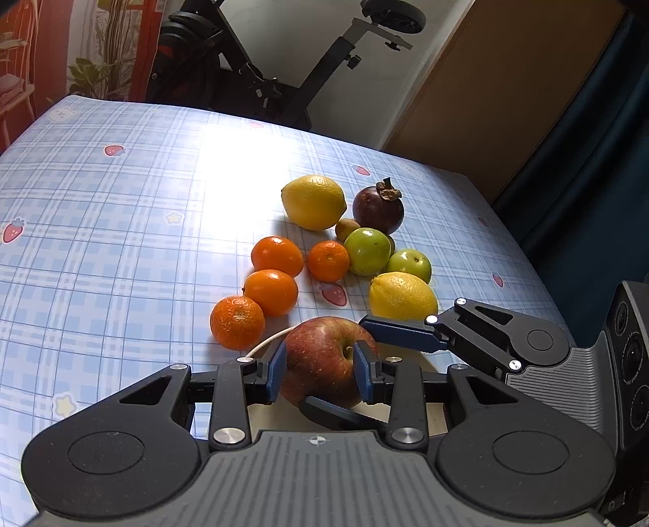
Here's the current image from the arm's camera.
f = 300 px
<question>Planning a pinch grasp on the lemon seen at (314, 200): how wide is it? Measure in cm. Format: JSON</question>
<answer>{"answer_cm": 5.8}</answer>
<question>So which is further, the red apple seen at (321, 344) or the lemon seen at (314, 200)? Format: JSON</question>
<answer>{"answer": "lemon"}</answer>
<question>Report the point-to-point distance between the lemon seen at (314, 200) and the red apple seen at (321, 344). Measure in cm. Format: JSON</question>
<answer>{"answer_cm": 17.1}</answer>
